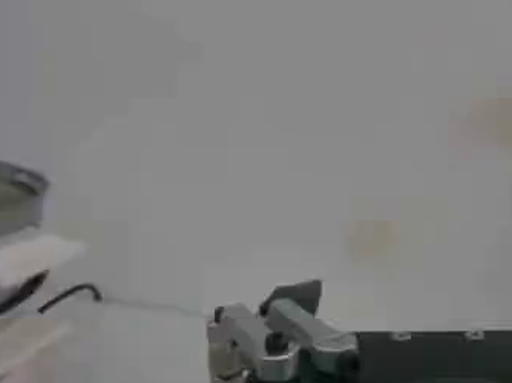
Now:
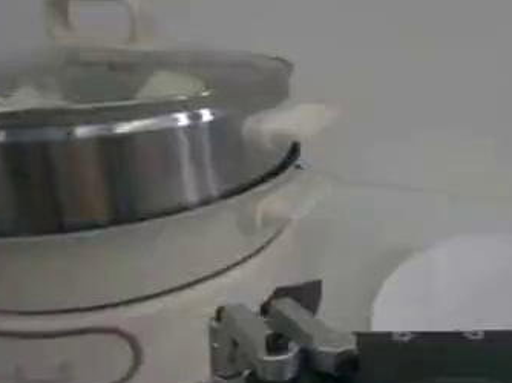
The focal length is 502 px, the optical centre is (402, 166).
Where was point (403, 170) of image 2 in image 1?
[213, 295]
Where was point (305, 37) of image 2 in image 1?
[118, 146]
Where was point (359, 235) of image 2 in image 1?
[136, 374]
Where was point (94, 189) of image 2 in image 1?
out of view
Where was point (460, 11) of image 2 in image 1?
[281, 138]
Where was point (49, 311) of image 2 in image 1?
out of view
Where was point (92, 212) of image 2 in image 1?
out of view
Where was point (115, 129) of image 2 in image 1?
out of view
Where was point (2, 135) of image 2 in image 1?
out of view
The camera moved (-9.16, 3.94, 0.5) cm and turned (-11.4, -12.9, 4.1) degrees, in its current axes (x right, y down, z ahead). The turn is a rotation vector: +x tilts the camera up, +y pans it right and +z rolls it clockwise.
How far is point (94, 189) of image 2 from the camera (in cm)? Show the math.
Same point in image 1: out of view, so can't triangulate
Estimated depth ≈ 28.6 cm
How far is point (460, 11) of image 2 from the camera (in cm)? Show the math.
Same point in image 1: (281, 138)
Lens distortion: small
Corrected for the turn = (281, 138) rotated by (11.4, 12.9, -4.1) degrees = (389, 42)
Disparity in x = 389 - 460 = -71 px
Pixels from centre = 389 - 402 = -13 px
Depth = (focal length * move right - pixels from centre * move ahead) / disparity = (502 * (-9.16) - (-13) * 0.5) / (-71) = (-4598.32 - (-6.5)) / (-71) = -4591.82 / (-71) = 64.7 cm
